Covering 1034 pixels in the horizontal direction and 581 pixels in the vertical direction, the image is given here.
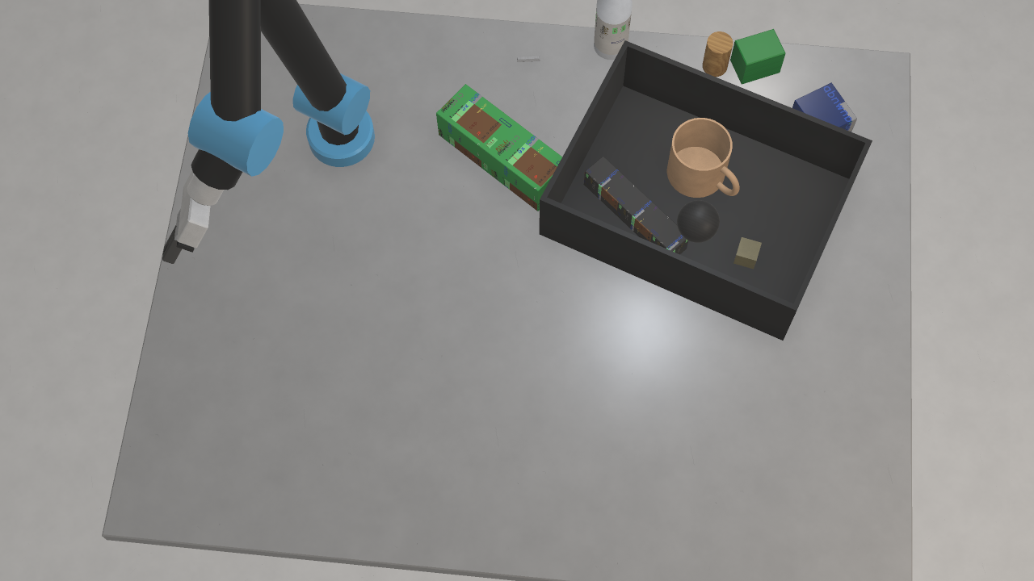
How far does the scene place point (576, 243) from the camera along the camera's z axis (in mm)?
2163

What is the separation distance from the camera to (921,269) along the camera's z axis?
2881 mm

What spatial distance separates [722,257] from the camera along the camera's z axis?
217.7 centimetres

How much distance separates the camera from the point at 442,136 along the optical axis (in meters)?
2.260

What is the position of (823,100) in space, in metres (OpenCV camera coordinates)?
(0.476, -0.295, 2.233)

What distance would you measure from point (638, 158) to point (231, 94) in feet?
2.451

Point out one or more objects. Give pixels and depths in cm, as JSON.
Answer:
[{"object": "box", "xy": [498, 144], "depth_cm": 217.8}, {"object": "cylinder", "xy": [717, 53], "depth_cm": 223.8}]

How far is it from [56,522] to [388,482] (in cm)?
95.6

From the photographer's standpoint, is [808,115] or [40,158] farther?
[40,158]

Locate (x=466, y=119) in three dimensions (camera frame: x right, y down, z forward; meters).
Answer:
(-0.077, -0.261, 2.195)

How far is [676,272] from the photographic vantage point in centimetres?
208.9

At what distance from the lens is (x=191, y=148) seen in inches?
89.02

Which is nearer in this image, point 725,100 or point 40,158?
point 725,100

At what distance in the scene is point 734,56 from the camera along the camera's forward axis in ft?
7.492

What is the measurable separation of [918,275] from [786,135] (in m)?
0.808

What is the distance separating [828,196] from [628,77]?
14.29 inches

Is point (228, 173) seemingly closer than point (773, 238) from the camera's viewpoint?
Yes

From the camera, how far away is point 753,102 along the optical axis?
216.2 cm
